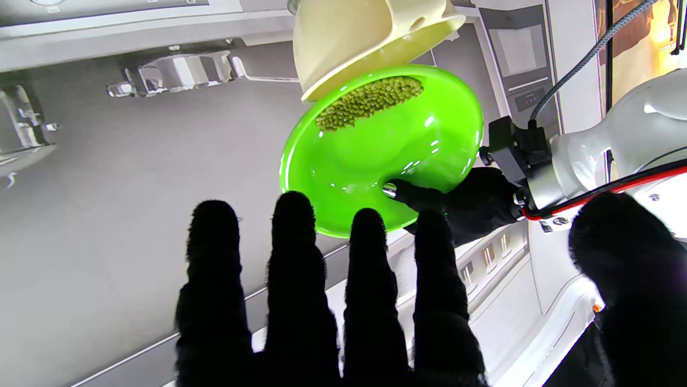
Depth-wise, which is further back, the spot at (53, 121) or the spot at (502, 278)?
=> spot at (502, 278)
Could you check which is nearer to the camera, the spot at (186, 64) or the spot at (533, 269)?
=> spot at (186, 64)
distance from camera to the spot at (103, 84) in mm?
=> 341
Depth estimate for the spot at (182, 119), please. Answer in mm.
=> 379
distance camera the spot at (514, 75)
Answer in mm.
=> 783
